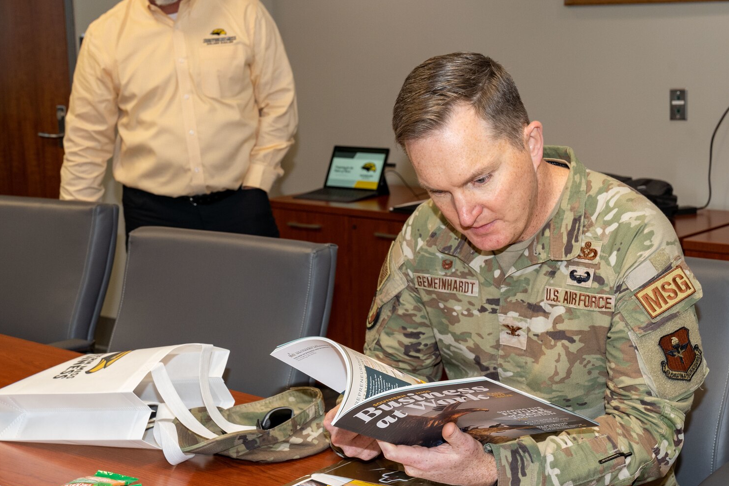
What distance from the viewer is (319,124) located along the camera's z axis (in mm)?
4709

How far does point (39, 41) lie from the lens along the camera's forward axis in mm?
4492

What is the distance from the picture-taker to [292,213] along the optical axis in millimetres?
4020

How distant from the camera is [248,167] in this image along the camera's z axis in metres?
3.29

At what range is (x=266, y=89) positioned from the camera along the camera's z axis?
3300 millimetres

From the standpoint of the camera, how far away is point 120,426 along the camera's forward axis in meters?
1.45

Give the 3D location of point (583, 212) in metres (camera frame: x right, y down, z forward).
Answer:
(0.35, -0.05, 1.49)

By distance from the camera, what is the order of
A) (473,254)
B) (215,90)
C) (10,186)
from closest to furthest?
1. (473,254)
2. (215,90)
3. (10,186)

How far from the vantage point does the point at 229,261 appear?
77.8 inches

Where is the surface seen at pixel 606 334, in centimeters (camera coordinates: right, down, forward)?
(38, 14, 146)

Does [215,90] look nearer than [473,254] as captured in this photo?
No

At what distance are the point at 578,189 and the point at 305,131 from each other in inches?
132

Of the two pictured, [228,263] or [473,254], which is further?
[228,263]

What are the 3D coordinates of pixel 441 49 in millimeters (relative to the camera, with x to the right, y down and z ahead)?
(346, -863, 4221)

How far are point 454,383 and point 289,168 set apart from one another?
386cm

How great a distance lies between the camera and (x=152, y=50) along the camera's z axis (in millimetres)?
3161

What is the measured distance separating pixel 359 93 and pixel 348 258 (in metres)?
1.05

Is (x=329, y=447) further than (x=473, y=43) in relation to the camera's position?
No

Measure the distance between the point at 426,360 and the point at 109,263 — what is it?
41.2 inches

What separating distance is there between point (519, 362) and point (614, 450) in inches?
11.6

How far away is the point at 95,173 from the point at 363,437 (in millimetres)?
2113

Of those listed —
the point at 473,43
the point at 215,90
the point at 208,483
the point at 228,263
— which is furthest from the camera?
the point at 473,43

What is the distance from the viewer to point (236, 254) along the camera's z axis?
197cm
